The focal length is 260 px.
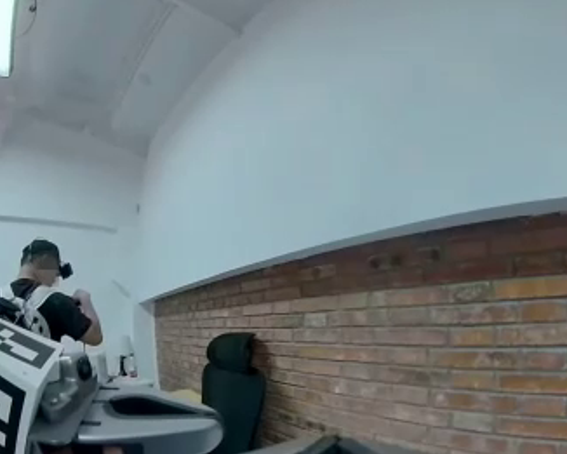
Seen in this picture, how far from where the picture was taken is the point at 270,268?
111.6cm

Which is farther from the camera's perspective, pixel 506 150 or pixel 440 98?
pixel 440 98

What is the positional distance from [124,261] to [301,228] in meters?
2.21

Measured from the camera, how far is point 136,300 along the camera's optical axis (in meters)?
2.29

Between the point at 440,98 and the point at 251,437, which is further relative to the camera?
the point at 251,437

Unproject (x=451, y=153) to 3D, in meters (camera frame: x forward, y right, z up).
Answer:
(0.527, 0.357, 0.185)

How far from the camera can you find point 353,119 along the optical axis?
0.77 meters

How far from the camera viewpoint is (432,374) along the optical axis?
1.726ft

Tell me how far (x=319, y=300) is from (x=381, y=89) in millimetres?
686

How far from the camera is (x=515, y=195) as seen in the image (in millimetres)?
403

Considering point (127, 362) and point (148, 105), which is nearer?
point (127, 362)

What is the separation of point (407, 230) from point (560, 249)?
1.218 ft

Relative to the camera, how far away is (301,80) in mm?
1014

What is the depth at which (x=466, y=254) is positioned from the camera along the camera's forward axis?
0.56 meters

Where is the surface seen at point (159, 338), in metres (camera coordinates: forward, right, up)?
(2.162, -1.130, -0.893)

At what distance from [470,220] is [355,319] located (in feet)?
1.46

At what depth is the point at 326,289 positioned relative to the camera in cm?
87.0

